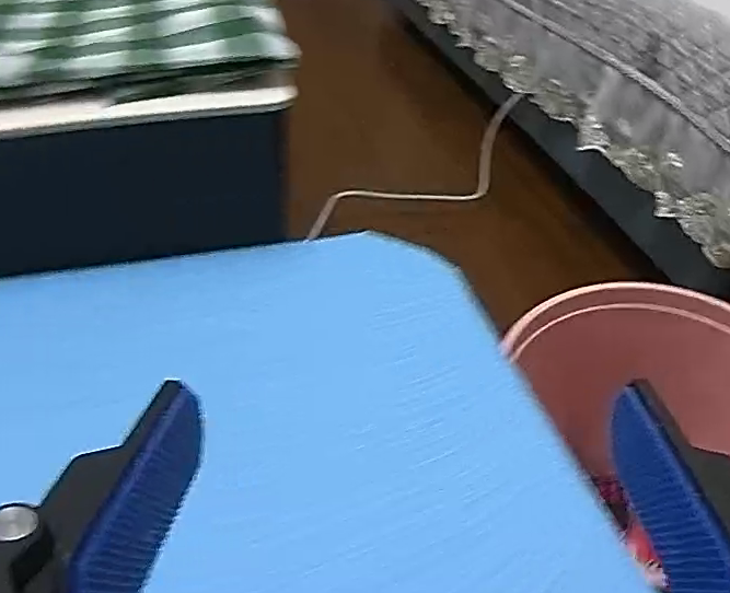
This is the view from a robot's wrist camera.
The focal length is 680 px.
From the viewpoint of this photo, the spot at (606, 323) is 19 inches away.
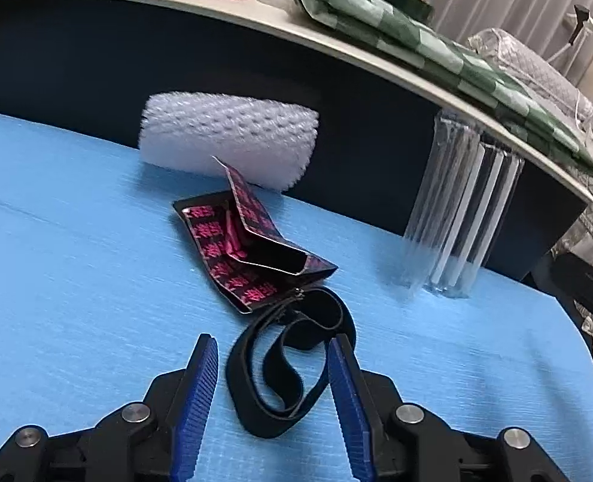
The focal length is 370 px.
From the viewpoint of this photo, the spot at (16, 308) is 5 inches away.
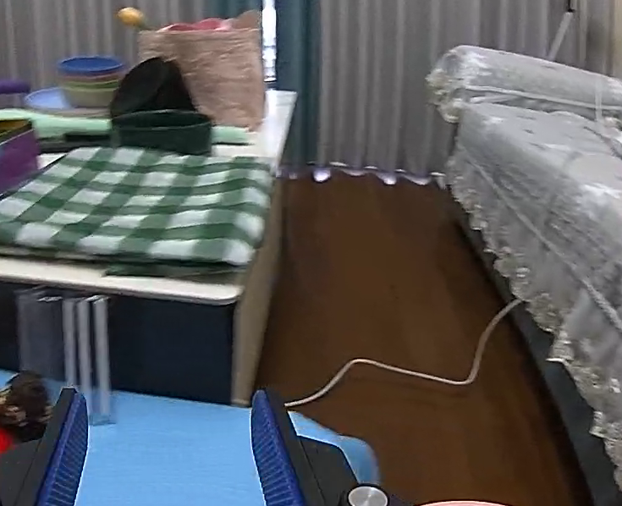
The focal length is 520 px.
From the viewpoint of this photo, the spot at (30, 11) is 75 inches away.
